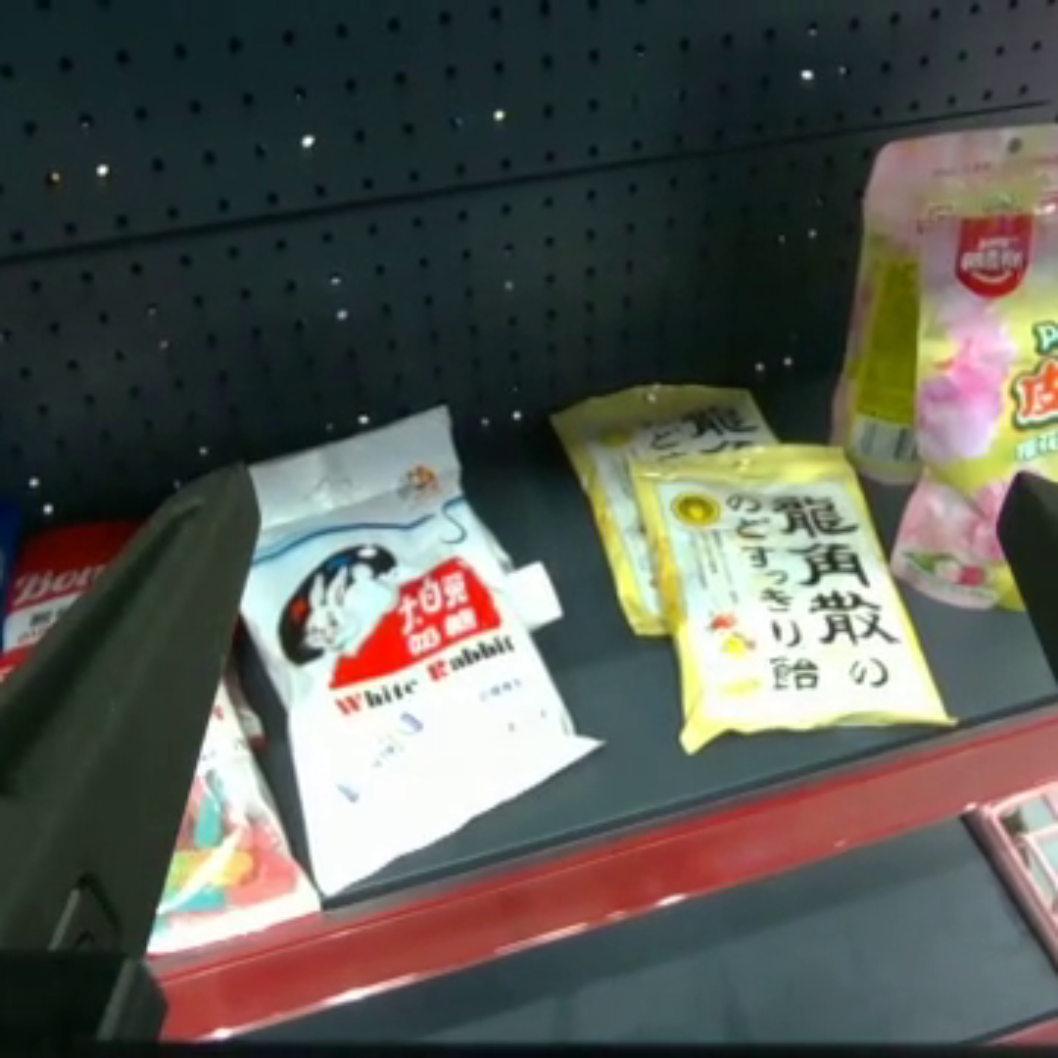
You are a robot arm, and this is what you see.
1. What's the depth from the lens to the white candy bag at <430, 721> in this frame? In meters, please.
0.450 m
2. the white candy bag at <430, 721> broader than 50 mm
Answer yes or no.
yes
